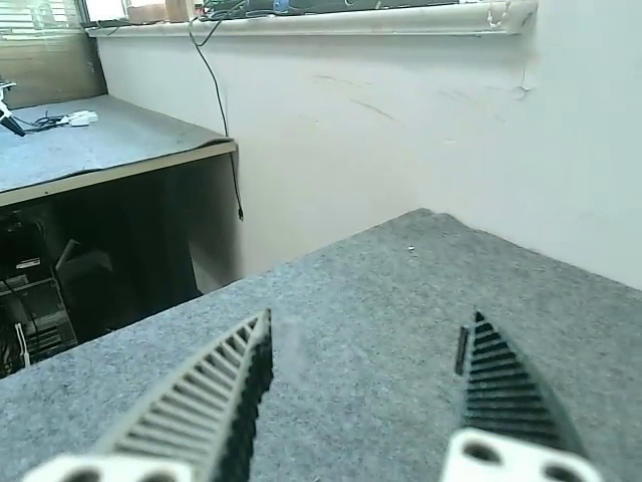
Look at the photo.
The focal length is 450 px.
**Question:** How far from the surface at (218, 190) is the surface at (17, 35) (m)?
**Answer:** 1.14

**Question:** What is the depth value of the surface at (256, 253) (m)?
**Answer:** 1.23

**Question:** If I'm looking through this camera, how far away is the surface at (423, 248) (m)?
**Answer:** 0.57

**Question:** From the surface at (256, 253), how far is the surface at (172, 281) (m)?
**Answer:** 0.24

**Question:** Tell me if the surface at (218, 190) is beyond 0.69 m from the camera. Yes or no?
**Answer:** Yes.

**Question:** Could you work out the distance between the surface at (423, 248) and the surface at (595, 354) (m)?
**Answer:** 0.23

